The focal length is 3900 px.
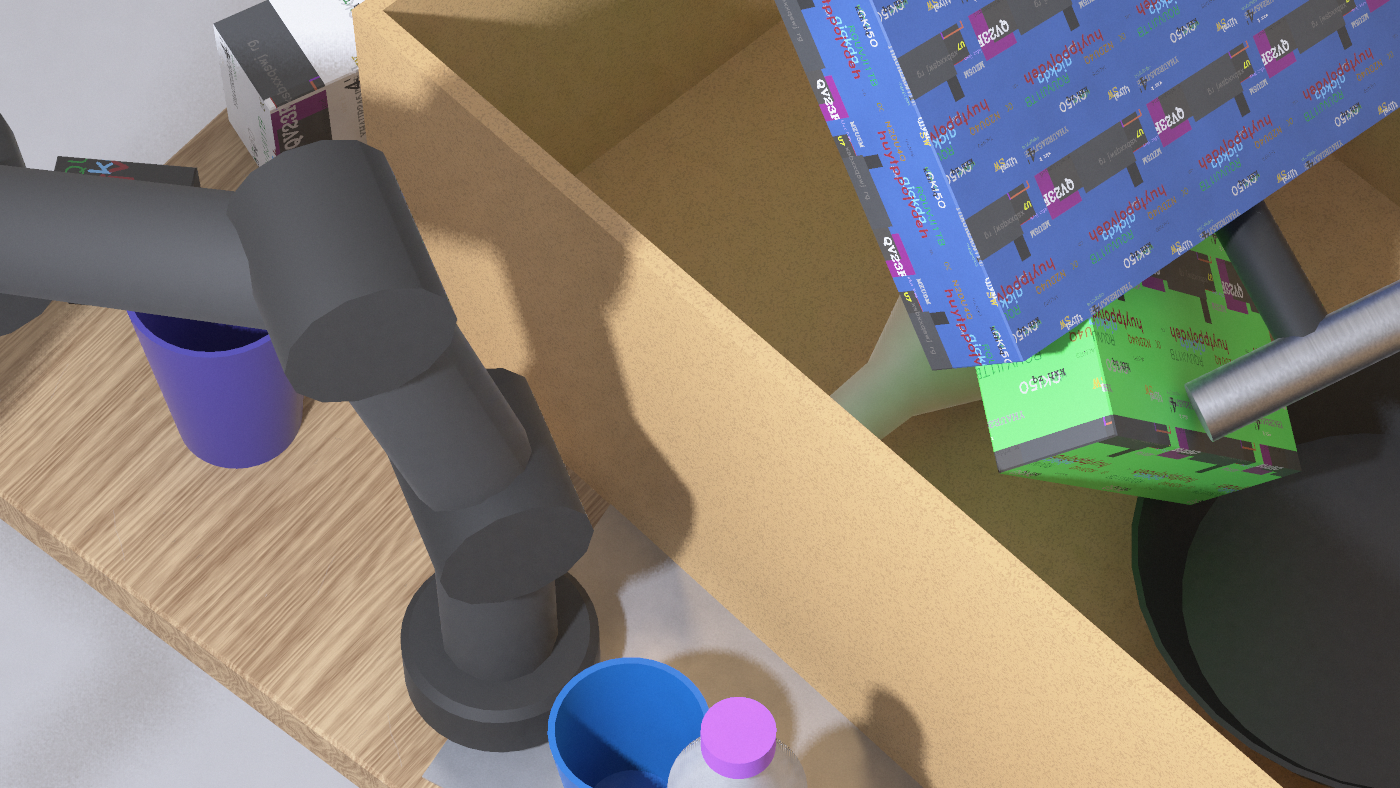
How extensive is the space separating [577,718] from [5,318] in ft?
0.98

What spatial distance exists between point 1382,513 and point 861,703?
26.6 centimetres

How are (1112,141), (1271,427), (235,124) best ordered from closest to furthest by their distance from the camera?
(1112,141) → (1271,427) → (235,124)

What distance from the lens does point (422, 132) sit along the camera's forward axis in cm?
170.0

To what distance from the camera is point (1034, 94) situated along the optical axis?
1.57 meters

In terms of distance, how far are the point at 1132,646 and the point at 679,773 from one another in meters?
0.27

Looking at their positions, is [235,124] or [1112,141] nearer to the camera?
[1112,141]

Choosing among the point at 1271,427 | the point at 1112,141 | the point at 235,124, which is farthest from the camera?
the point at 235,124

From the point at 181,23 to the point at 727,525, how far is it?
1.46 meters

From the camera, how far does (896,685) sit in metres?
1.67

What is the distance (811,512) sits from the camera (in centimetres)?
162.8

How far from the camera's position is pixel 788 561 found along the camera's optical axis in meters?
1.68

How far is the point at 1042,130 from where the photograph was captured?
157.6cm

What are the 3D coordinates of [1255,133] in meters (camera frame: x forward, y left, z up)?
(1.647, -0.234, 0.110)

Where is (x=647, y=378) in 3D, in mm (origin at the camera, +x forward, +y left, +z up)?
(1675, 23, 7)

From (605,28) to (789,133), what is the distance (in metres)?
0.13

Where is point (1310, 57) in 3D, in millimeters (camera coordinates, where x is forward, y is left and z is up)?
(1669, -261, 144)

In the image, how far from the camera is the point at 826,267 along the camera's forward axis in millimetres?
1869

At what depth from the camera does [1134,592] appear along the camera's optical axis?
5.807 feet

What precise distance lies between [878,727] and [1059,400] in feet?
0.66

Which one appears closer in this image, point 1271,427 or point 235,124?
point 1271,427

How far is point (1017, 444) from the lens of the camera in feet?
5.25
